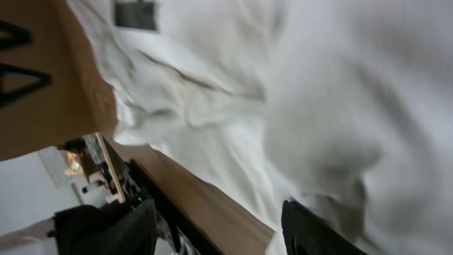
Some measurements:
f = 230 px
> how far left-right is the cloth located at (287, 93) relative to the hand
Right: 3.2 centimetres.
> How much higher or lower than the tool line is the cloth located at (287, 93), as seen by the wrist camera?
Up: 3.8 centimetres.
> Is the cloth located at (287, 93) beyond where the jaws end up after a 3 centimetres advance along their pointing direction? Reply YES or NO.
YES.
